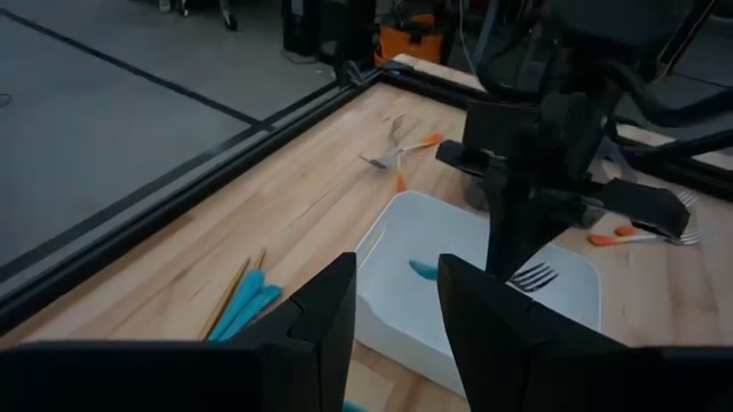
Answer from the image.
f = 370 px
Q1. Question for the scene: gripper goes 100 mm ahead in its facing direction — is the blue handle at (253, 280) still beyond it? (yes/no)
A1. Yes

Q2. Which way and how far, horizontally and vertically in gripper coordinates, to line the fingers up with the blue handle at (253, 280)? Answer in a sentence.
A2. In the gripper's own frame, pointing the fingers straight at the blue handle at (253, 280) calls for a shift of 0.120 m to the left and 0.129 m down.

